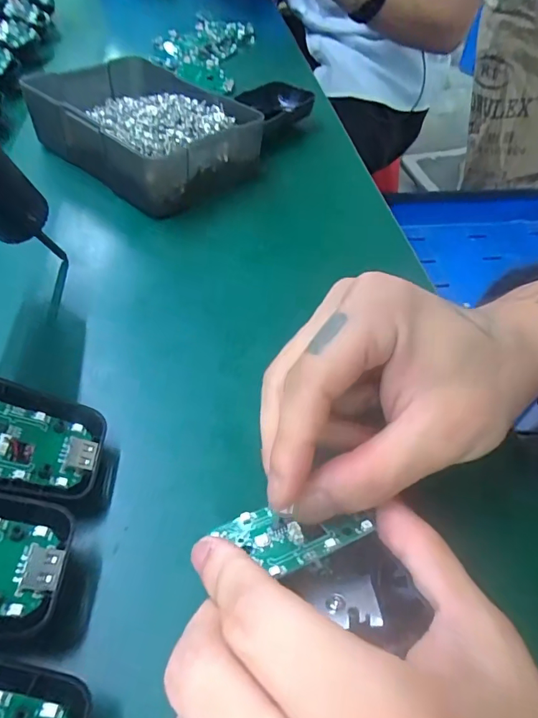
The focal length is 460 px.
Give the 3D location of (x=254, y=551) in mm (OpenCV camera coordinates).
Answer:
(-5, 69, 166)

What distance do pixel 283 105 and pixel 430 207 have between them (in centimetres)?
61.3

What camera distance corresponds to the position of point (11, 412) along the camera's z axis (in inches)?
7.50

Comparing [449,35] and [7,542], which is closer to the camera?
[7,542]

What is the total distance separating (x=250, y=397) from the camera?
236 millimetres

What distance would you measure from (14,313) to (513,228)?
3.310 feet

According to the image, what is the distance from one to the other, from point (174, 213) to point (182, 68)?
0.263 meters

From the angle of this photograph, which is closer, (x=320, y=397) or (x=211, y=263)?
(x=320, y=397)

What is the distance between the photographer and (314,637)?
0.360 ft

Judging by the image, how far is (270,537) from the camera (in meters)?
0.170

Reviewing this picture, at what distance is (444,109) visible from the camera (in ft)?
6.484

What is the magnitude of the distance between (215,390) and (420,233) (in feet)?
2.778

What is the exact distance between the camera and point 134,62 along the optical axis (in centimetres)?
40.4

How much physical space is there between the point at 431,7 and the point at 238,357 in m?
0.751

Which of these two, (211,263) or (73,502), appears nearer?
(73,502)

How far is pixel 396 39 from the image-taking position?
0.746 metres

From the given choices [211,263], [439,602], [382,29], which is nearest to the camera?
[439,602]

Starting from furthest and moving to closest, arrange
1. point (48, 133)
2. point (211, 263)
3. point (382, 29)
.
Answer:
point (382, 29) → point (48, 133) → point (211, 263)

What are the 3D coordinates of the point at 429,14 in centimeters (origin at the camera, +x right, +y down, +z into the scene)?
(24.9, -53.3, 71.5)

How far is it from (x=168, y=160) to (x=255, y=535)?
250 mm

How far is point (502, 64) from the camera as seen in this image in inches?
42.11

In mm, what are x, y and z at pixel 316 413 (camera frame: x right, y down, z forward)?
(16, 19, 157)

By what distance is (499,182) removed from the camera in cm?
126.3
